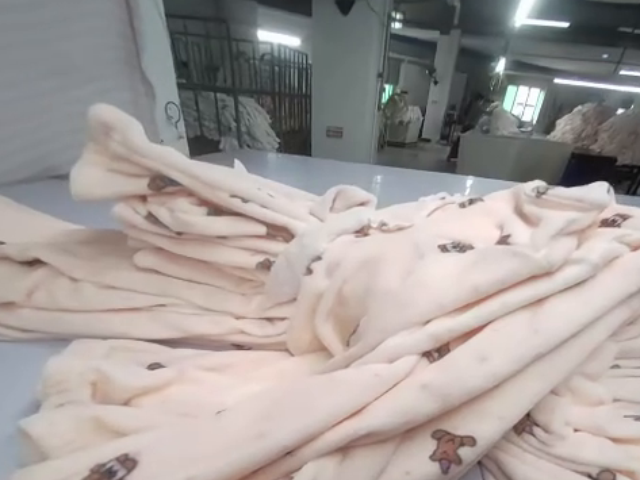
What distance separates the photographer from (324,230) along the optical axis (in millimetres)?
490

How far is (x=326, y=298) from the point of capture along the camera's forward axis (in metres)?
0.438

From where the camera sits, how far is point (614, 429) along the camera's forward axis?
276 millimetres

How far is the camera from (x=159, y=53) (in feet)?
6.298

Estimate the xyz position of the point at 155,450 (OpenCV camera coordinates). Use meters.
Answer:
(-0.113, 0.188, 0.273)

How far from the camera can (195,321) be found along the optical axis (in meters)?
0.527

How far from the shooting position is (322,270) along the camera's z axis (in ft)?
1.497

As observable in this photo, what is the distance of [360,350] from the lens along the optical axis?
35.5 cm

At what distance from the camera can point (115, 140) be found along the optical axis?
0.528m

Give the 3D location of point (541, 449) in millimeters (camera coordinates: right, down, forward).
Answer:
(184, 231, 289)

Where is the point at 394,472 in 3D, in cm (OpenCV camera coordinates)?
(5.0, 22.0, 25.9)

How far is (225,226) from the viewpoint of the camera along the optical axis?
0.498 metres

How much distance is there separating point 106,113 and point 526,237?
45.0cm
